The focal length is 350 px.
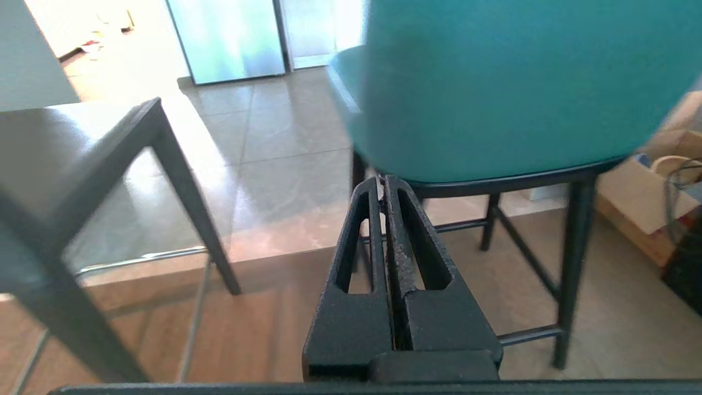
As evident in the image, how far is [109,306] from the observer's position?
0.96 m

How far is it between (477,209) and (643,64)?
2.943 feet

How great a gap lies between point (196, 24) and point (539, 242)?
2.21 m

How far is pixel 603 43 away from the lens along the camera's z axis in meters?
0.30

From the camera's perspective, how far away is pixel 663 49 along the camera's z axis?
318 millimetres

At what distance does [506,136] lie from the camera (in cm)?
36.3

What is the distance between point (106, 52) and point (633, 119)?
13.172 ft

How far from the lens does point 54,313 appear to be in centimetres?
36.3

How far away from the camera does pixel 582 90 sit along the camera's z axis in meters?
0.33

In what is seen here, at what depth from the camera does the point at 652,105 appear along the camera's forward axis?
369mm

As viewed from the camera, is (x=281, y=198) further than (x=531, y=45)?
Yes

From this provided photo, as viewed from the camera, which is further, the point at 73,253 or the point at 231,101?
the point at 231,101

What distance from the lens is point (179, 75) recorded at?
2343mm

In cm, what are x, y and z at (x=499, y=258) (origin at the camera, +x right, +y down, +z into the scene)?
(42.1, 17.0, 101.8)

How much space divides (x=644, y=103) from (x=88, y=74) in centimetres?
346.1

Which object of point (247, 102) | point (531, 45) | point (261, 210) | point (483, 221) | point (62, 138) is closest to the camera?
point (531, 45)

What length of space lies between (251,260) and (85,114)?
0.61 m

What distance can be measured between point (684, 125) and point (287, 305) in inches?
51.47

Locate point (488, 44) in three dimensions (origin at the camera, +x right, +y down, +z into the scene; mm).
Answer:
(111, -127, 288)

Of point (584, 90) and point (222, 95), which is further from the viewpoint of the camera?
point (222, 95)

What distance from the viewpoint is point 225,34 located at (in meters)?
2.20

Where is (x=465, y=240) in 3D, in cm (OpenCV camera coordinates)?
(34.5, 12.7, 108.4)

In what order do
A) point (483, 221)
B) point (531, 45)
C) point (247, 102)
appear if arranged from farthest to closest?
1. point (247, 102)
2. point (483, 221)
3. point (531, 45)
